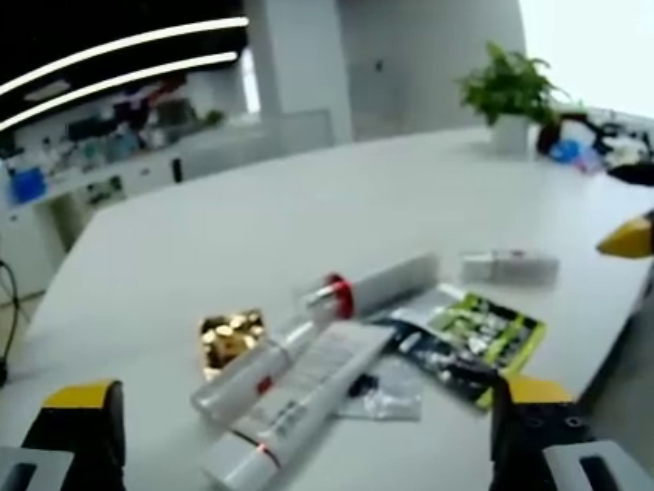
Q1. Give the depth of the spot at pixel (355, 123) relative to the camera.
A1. approximately 357.1 centimetres

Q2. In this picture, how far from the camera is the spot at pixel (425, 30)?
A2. approximately 234.7 centimetres

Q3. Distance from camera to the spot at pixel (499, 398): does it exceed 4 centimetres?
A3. yes

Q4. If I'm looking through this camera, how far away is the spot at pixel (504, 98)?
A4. approximately 82.9 centimetres

